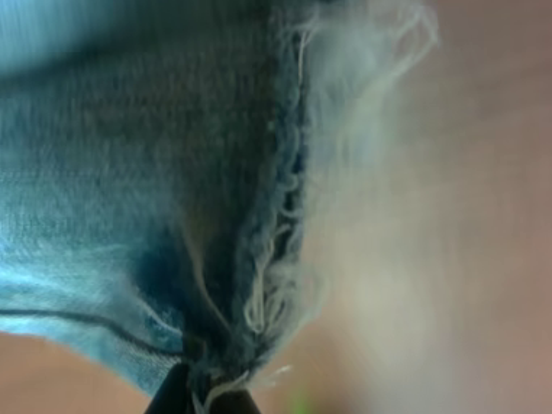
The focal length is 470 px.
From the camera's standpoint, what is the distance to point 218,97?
114 mm

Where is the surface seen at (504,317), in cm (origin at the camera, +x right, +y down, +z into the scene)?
(8.5, 4.2, 19.2)

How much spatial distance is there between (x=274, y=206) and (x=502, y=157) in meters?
0.061

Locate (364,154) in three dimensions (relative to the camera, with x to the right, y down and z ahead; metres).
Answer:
(0.023, -0.014, 0.129)

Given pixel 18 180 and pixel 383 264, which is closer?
pixel 18 180

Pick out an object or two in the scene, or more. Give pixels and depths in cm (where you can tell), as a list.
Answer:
- frayed hem [281, 272]
- jeans [3, 177]: 12.7 cm

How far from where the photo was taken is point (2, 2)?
9.5 cm

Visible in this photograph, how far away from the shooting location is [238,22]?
0.334 ft

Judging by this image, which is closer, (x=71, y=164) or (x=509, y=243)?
(x=71, y=164)

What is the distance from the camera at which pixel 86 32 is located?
0.101 meters

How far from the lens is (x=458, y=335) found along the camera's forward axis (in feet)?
0.662

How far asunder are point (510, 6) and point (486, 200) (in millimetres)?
58

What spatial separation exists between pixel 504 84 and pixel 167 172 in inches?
3.34

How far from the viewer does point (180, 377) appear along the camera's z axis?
82 millimetres

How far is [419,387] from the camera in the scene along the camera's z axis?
0.238 m

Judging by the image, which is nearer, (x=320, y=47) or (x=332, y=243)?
(x=320, y=47)

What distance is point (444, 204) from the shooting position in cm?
14.5

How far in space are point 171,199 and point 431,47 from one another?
7.6 centimetres
